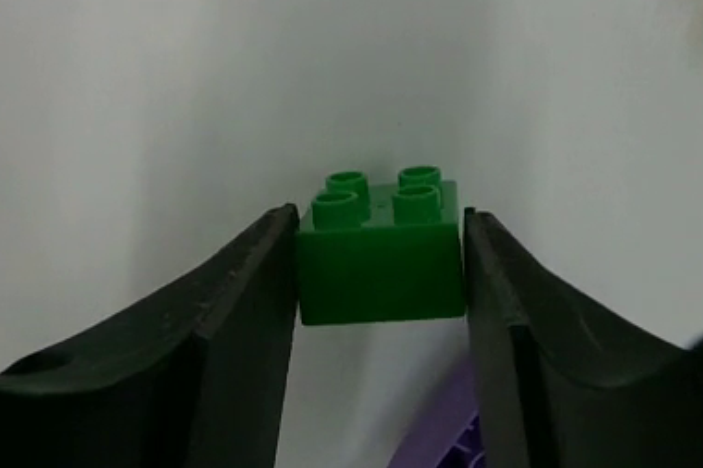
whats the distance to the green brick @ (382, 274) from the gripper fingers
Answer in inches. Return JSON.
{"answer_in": 0.5}
